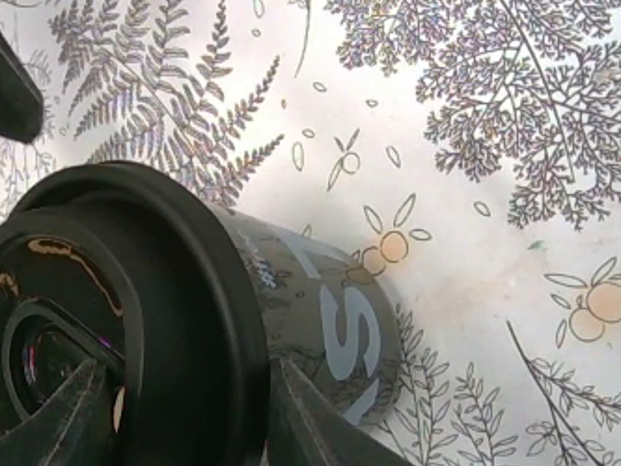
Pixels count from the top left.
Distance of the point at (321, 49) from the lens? The point at (321, 49) appears at a camera distance of 9.9 in.
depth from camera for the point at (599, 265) In camera coordinates, the point at (599, 265) has a depth of 7.7 in.
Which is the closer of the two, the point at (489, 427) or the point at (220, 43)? Comparing the point at (489, 427) with the point at (220, 43), the nearer to the camera is the point at (489, 427).
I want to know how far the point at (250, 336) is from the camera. The range from the camera to the point at (250, 336) is 5.3 in.
